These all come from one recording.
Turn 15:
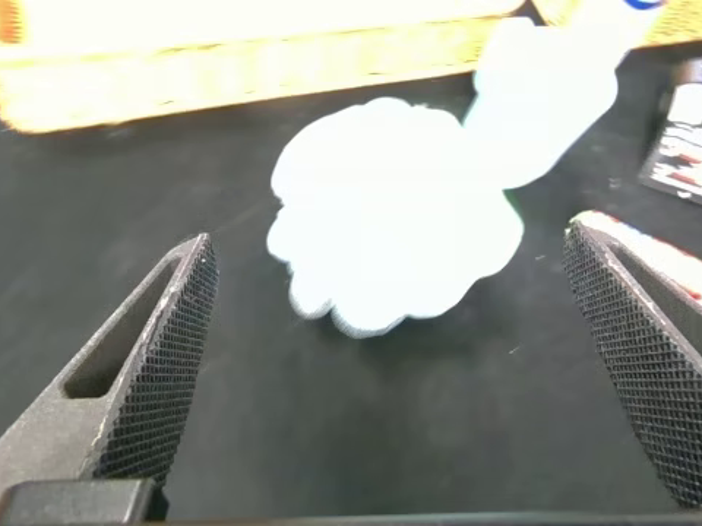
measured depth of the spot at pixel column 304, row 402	0.28 meters.
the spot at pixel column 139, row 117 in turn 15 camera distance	0.35 meters.
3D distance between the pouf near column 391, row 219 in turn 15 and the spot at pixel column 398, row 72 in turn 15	0.20 meters.
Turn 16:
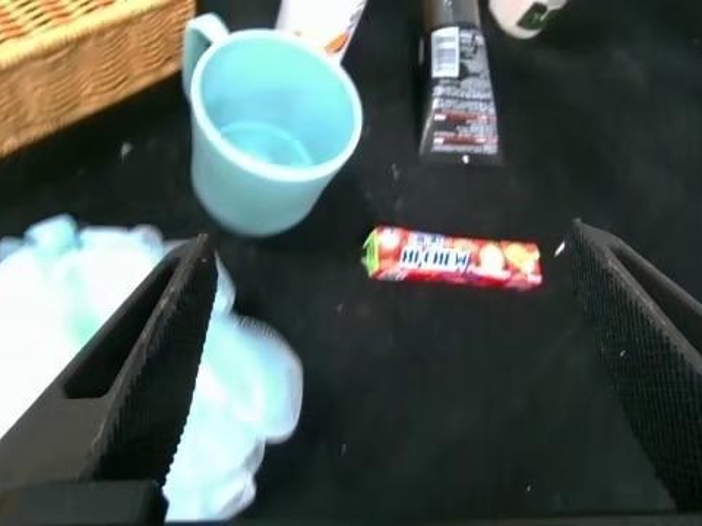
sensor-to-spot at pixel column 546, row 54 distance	0.44 meters.
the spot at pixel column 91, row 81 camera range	0.26 meters.
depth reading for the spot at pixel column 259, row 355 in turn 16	0.18 meters.
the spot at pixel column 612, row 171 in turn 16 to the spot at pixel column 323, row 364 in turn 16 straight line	0.32 meters.
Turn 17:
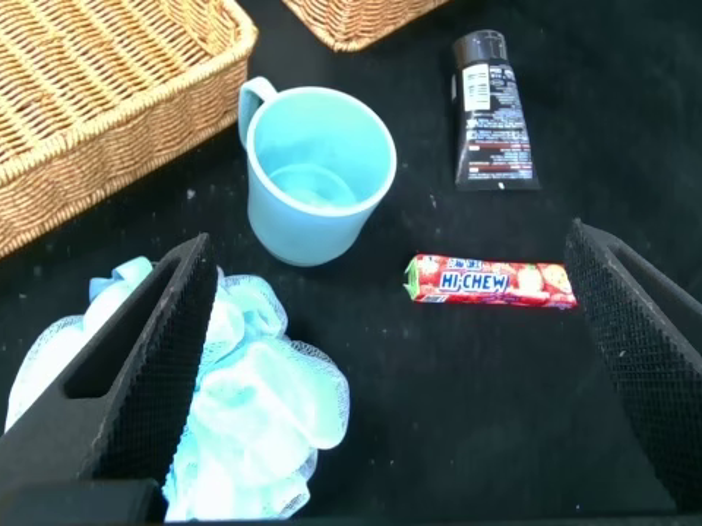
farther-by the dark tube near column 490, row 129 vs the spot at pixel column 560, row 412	0.06 meters.
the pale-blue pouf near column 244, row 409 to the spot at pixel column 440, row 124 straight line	0.29 meters.
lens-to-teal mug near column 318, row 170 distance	0.31 meters.
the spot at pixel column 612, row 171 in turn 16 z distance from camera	0.42 meters.
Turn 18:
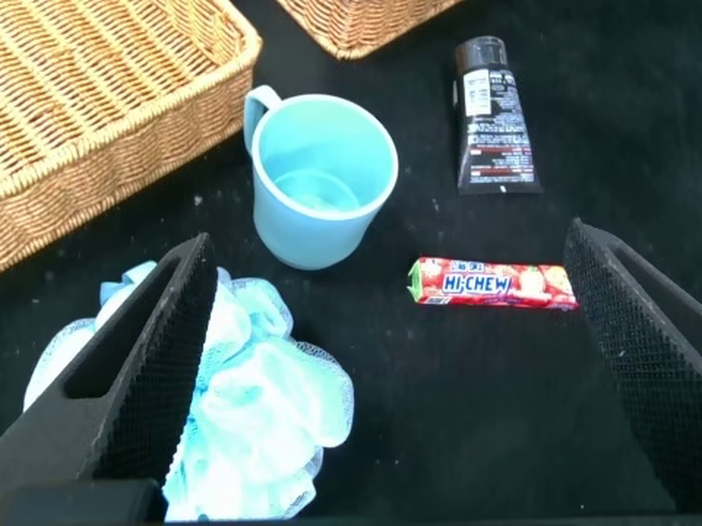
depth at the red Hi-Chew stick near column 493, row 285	0.33 meters.
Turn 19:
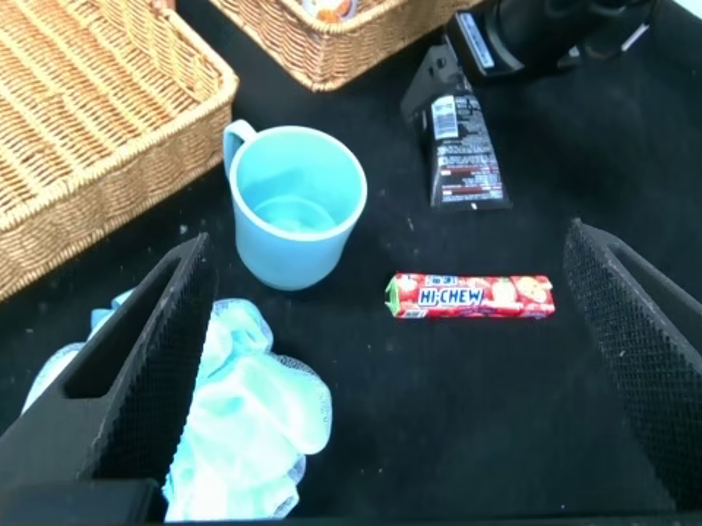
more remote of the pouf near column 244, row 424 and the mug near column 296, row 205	The mug.
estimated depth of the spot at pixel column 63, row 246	0.31 meters.
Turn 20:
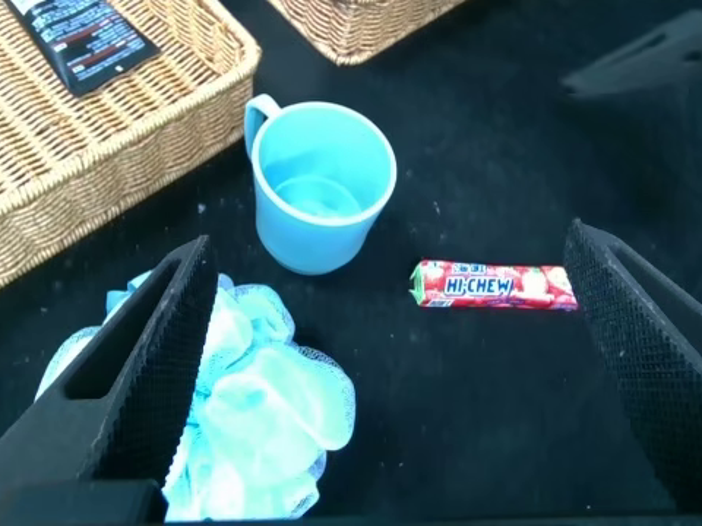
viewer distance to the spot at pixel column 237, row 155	0.35 meters.
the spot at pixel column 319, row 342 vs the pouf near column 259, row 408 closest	The pouf near column 259, row 408.
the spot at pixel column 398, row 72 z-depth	0.42 meters.
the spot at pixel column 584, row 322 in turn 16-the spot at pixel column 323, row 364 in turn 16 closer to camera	The spot at pixel column 323, row 364 in turn 16.
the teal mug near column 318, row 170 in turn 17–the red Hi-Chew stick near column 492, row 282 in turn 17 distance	0.14 meters.
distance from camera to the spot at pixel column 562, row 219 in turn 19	0.42 meters.
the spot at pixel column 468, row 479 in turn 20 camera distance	0.29 meters.
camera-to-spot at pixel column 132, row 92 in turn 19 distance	0.38 meters.
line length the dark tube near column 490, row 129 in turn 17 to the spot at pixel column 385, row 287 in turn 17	0.16 meters.
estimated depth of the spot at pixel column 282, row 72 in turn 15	0.35 meters.
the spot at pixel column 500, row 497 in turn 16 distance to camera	0.29 meters.
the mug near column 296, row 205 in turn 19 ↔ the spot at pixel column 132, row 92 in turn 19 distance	0.17 meters.
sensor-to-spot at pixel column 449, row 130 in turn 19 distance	0.40 meters.
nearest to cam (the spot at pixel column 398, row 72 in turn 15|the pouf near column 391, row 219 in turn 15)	The pouf near column 391, row 219 in turn 15.
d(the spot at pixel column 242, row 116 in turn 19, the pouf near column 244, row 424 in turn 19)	0.28 meters.
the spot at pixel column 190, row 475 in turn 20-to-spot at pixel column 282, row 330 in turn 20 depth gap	0.04 meters.
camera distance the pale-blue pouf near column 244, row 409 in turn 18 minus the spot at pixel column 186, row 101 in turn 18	-0.09 meters.
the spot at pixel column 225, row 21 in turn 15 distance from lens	0.39 meters.
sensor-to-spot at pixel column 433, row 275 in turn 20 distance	0.32 meters.
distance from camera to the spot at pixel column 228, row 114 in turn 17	0.33 meters.
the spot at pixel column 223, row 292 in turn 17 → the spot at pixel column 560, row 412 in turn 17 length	0.24 meters.
